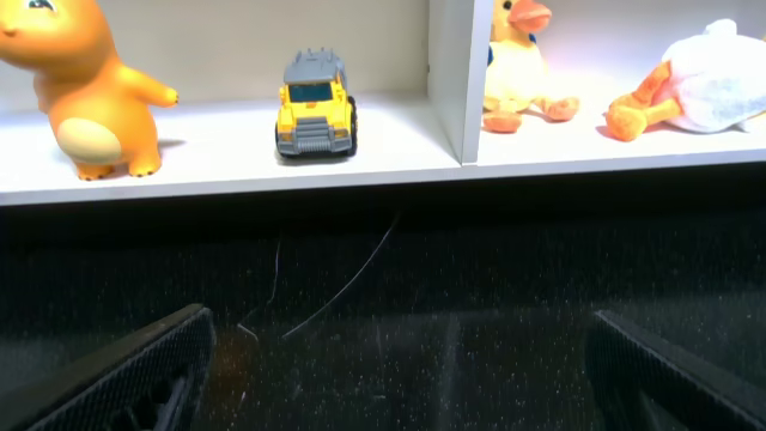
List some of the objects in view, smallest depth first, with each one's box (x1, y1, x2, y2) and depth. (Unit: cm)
1. orange dinosaur figurine: [0, 0, 178, 181], 27.2 cm
2. yellow toy truck: [275, 49, 357, 158], 28.2 cm
3. white plush toy: [607, 19, 766, 141], 29.2 cm
4. yellow duck plush toy: [482, 0, 579, 133], 35.6 cm

